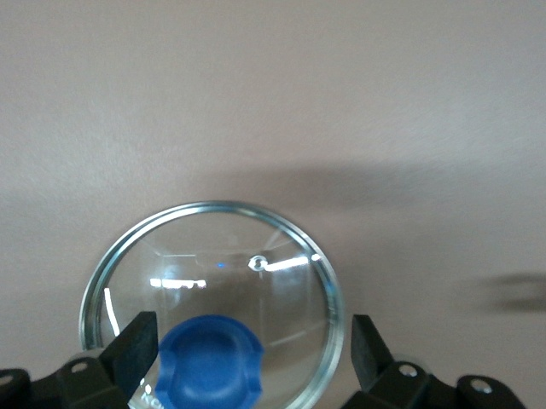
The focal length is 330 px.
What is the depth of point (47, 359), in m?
0.214
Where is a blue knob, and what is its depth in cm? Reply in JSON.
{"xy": [209, 362], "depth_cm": 17.3}
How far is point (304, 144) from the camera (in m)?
0.220
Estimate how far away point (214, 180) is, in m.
0.216
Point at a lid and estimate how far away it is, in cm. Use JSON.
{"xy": [214, 289], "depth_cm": 22.2}
